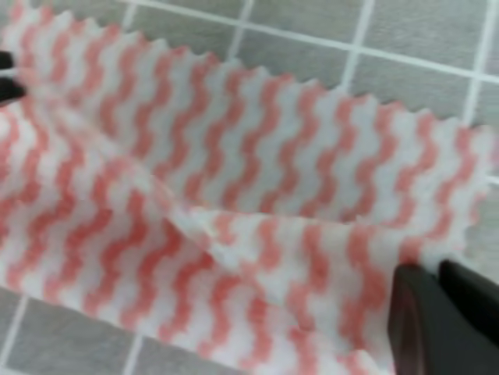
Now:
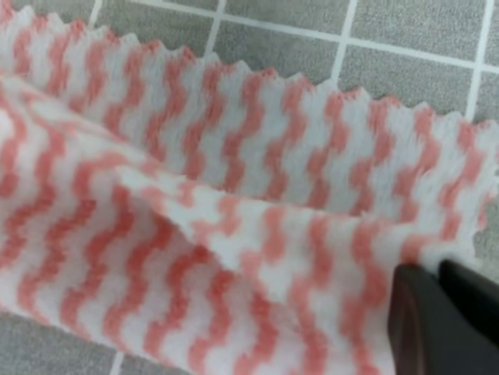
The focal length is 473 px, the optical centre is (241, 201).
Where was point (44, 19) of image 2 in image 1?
[82, 23]
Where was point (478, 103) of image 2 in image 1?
[476, 109]
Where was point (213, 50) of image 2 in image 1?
[235, 55]
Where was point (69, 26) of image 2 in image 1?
[104, 30]
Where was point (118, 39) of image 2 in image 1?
[149, 43]
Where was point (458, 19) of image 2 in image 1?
[461, 32]
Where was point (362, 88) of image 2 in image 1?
[370, 94]
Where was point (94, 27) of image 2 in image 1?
[127, 32]
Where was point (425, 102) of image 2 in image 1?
[427, 108]
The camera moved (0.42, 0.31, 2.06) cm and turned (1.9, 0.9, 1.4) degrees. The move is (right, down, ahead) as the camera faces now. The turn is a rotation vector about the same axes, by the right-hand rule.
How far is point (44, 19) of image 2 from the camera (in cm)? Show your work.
In image 1: (82, 23)
Lens distortion: small
Without the rotation = (82, 23) rotated by (-1.9, -0.9, -1.4) degrees = (72, 44)
Shift in x = 72 - 44 = 28 px
Pixels from centre = 72 - 241 = -169 px
Depth = (focal length · move right - pixels from centre · move ahead) / shift = (473 · 0.42 - (-169) · 2.06) / 28 = (198.66 - (-348.14)) / 28 = 546.8 / 28 = 19.5 cm
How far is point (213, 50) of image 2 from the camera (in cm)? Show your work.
In image 1: (235, 55)
Lens distortion: small
Without the rotation = (235, 55) rotated by (-1.9, -0.9, -1.4) degrees = (224, 72)
Shift in y = 72 - 50 = 22 px
Pixels from centre = 72 - 201 = -129 px
Depth = (focal length · move down - pixels from centre · move ahead) / shift = (473 · 0.31 - (-129) · 2.06) / 22 = (146.63 - (-265.74)) / 22 = 412.37 / 22 = 18.7 cm
